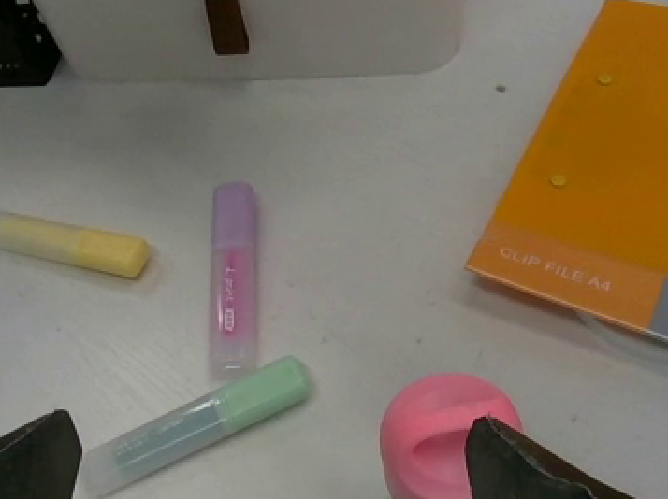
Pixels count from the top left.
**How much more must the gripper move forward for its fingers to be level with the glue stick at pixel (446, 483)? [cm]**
About 2.0 cm.

